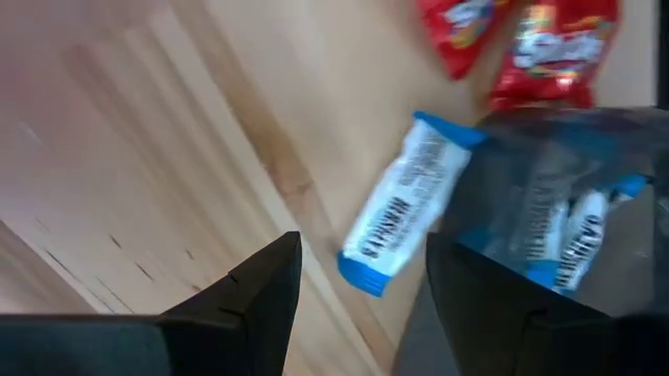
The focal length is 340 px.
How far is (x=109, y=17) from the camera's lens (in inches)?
4.33

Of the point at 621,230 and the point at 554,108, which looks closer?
the point at 554,108

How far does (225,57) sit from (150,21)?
0.086ft

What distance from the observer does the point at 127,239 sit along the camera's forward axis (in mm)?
133

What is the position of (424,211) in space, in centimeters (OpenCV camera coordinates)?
(4.0, 0.9, 15.4)

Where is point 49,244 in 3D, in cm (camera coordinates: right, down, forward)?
(-10.7, 2.0, 12.5)

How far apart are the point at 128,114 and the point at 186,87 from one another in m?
0.023

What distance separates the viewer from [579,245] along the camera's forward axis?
0.194 metres

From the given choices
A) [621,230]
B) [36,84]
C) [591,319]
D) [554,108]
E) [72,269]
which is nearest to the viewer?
[591,319]

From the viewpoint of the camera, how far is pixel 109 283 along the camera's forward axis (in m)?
0.136

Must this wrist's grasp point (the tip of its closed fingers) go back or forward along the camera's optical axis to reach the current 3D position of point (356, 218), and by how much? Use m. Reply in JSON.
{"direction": "forward", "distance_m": 0.055}

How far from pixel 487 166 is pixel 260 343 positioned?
0.426 feet

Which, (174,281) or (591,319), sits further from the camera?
(174,281)

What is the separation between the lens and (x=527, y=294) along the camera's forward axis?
67 millimetres

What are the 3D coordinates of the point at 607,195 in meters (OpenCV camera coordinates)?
(0.153, 0.003, 0.189)

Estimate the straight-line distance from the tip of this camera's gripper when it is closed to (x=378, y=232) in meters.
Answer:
0.049

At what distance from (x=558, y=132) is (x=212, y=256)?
157 mm

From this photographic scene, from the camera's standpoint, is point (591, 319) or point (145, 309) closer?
point (591, 319)

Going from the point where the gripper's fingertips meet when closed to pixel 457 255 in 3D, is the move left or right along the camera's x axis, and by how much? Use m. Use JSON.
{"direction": "right", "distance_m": 0.021}

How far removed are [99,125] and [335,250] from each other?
10.9cm

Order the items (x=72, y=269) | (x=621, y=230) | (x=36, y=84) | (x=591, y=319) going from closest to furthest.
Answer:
(x=591, y=319)
(x=36, y=84)
(x=72, y=269)
(x=621, y=230)

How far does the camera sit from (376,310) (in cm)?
18.8

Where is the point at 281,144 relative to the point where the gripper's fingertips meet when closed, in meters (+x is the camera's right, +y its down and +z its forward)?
(-0.033, -0.038, 0.032)

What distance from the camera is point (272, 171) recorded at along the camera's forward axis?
0.473 feet

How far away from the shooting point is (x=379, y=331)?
194mm

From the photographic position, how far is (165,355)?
1.36 inches

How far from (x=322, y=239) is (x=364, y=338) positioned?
0.071 meters
